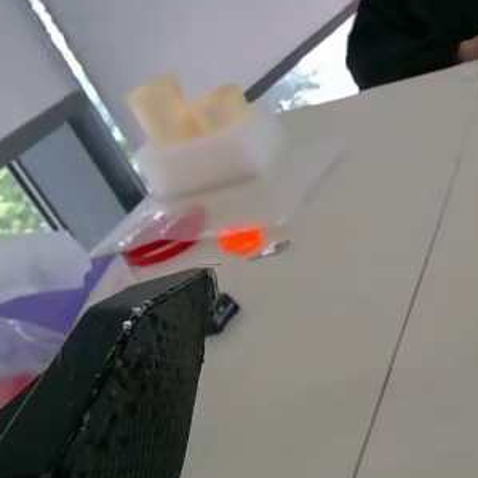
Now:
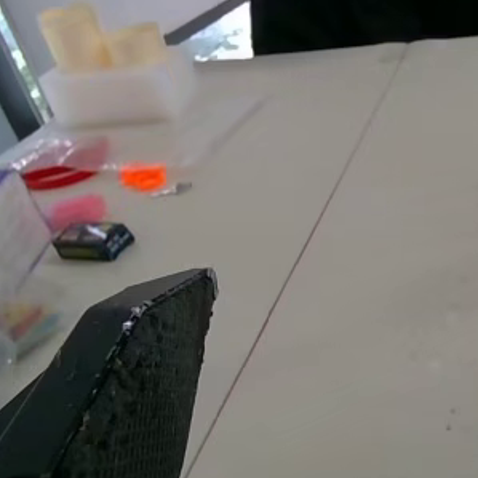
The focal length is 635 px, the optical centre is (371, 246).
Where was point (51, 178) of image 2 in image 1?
[154, 252]
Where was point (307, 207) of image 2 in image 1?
[408, 252]
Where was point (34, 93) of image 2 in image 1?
[135, 167]
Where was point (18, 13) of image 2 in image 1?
[112, 95]
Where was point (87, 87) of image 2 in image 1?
[179, 156]
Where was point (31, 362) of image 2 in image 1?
hidden
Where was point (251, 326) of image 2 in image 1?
[366, 393]
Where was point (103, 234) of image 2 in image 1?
hidden
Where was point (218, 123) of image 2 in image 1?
[307, 174]
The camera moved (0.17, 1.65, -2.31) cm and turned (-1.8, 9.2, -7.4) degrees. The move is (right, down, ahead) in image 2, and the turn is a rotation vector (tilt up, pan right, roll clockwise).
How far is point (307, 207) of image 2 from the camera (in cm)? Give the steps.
Same point in image 1: (408, 252)
Lens distortion: small
With the camera's turn undone = (408, 252) rotated by (1.8, -9.2, 7.4) degrees = (306, 230)
Shift in y = 230 - 207 = 23 px
Pixels from centre = 230 - 246 = -16 px
Depth = (focal length * move down - pixels from centre * move ahead) / shift = (635 * 1.65 - (-16) * (-2.31)) / 23 = (1047.75 - 36.96) / 23 = 1010.79 / 23 = 43.9 cm
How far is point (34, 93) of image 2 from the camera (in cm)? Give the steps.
Same point in image 1: (135, 167)
Lens distortion: too large to triangulate
Depth by eye ~ 88.5 cm
